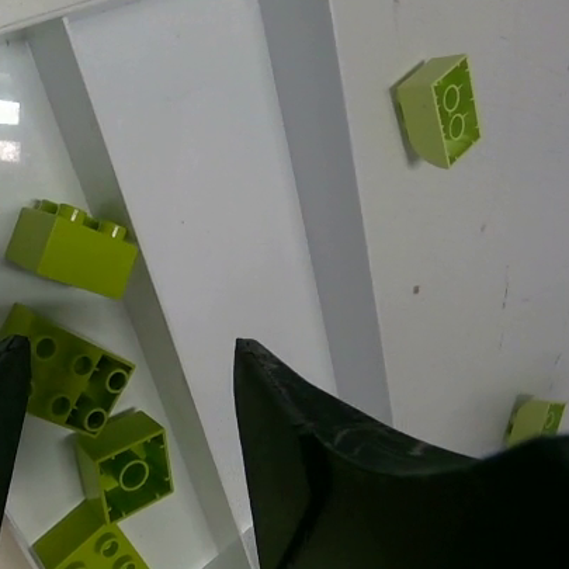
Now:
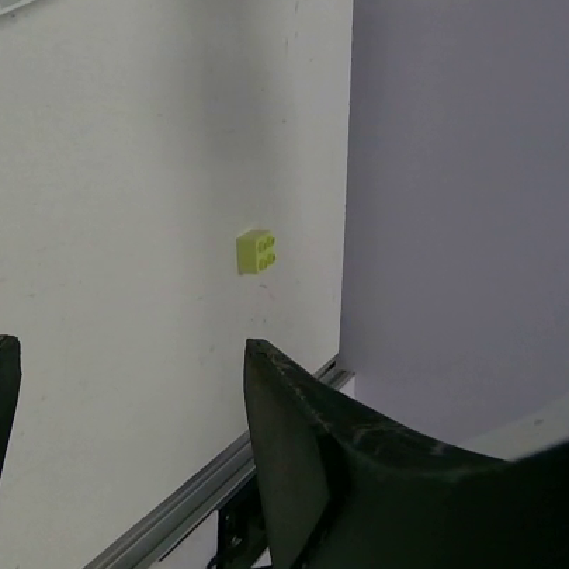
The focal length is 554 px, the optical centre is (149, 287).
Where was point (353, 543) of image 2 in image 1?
on the gripper
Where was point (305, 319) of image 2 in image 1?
out of view
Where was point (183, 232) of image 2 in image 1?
out of view
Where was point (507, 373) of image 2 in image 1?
out of view
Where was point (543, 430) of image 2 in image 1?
out of view
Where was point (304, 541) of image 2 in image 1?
on the gripper
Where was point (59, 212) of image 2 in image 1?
out of view
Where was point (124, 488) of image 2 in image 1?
out of view
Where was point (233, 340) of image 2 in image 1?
out of view
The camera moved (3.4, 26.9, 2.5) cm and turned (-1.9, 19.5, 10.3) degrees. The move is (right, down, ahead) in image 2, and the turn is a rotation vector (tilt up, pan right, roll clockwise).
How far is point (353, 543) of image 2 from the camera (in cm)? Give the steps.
Same point in image 1: it moves with the camera, so can't triangulate
Depth: about 6.9 cm
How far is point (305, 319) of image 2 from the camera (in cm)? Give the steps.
Same point in image 1: out of view, so can't triangulate
Depth: about 64.1 cm
